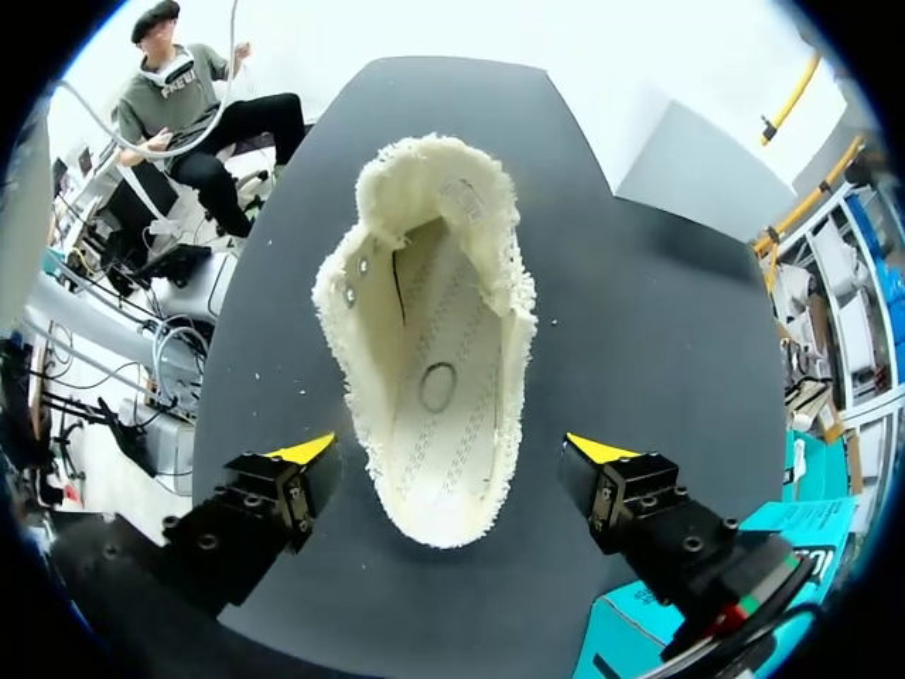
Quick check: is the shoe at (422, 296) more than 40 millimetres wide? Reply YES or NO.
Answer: YES
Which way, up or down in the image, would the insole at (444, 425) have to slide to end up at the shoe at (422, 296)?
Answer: up
